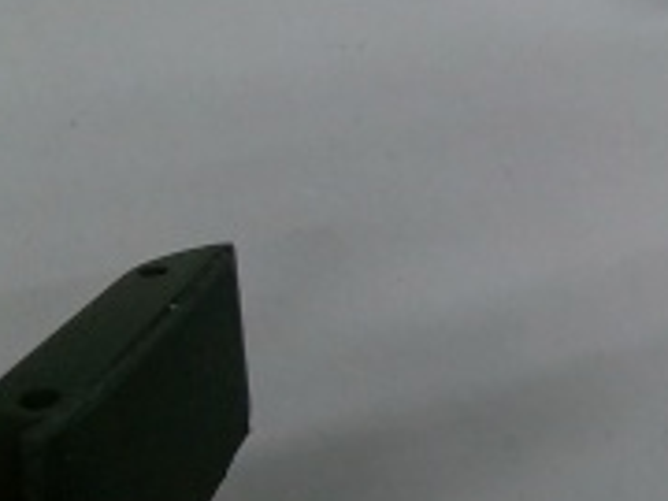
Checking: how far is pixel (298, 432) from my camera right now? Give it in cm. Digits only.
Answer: 13.1
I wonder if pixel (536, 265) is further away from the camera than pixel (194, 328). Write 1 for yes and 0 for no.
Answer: 1
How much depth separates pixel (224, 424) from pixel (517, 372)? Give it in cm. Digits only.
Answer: 3.9
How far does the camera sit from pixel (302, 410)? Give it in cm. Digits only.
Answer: 13.2
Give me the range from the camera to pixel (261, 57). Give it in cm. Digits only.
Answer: 15.2
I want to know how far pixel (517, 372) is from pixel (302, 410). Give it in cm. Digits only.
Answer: 3.6
